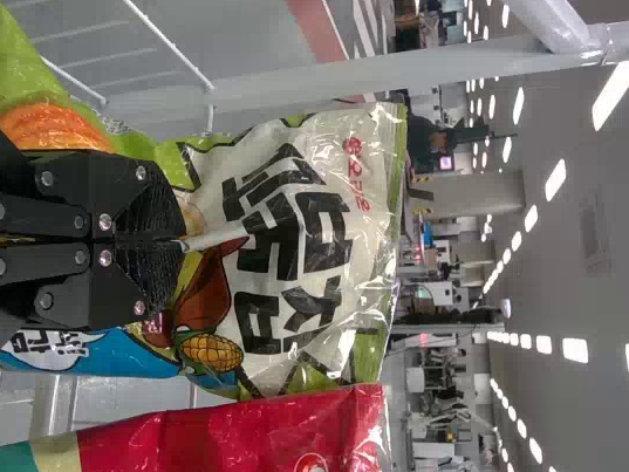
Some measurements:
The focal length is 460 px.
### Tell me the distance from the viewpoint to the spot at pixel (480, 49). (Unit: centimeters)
23.7

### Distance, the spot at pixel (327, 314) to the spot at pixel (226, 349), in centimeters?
4.4

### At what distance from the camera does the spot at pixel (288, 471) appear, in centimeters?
18.4

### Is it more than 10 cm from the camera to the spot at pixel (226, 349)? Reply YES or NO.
YES

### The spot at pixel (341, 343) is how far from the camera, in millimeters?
202

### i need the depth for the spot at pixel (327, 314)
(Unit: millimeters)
195

